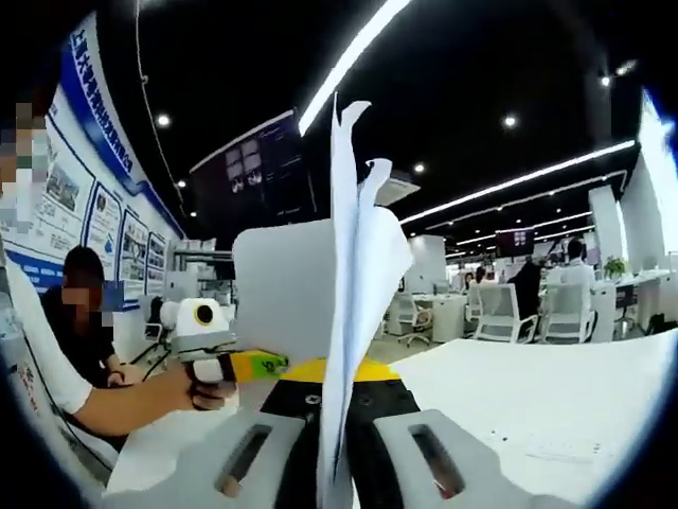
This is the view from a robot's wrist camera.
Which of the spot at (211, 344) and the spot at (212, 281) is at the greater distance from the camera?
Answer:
spot at (212, 281)
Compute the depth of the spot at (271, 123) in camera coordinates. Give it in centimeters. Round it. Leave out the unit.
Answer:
62
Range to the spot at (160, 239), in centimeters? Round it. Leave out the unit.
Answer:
315
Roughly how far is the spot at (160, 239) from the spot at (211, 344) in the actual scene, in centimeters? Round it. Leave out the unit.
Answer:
433
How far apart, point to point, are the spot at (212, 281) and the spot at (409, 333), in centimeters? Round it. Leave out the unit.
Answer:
425
